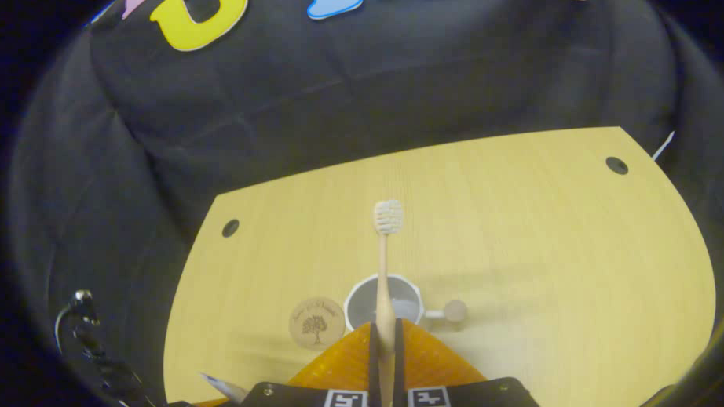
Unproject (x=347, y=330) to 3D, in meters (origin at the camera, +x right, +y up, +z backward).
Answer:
(-0.024, -0.199, -0.309)

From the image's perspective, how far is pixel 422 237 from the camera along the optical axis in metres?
0.389

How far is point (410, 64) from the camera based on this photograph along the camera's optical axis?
0.445 meters

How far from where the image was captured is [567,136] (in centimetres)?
42.7

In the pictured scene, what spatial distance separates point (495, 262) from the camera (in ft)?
1.028

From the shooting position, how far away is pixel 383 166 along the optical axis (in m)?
0.550

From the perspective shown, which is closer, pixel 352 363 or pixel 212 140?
pixel 352 363

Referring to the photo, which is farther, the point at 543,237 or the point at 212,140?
the point at 212,140

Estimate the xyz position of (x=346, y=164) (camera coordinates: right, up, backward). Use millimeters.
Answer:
(-37, 107, -599)

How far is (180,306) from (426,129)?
0.763 meters

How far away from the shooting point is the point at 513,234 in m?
0.331

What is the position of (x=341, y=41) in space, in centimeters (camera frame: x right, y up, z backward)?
(-5.0, 38.3, -42.2)

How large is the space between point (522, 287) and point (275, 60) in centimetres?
67.9

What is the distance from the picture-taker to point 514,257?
305 mm

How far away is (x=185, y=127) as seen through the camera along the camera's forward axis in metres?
0.623

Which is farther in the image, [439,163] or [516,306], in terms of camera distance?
[439,163]

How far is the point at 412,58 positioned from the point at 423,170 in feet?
0.900

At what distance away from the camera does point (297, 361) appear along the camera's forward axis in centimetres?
29.2

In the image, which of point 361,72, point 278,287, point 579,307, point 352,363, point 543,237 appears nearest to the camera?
point 352,363

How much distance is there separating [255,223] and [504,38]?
712 mm

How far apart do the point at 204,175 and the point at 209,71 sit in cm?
44.6

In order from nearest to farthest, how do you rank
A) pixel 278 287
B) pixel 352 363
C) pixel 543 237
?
pixel 352 363
pixel 543 237
pixel 278 287

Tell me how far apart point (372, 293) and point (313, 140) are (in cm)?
50.3
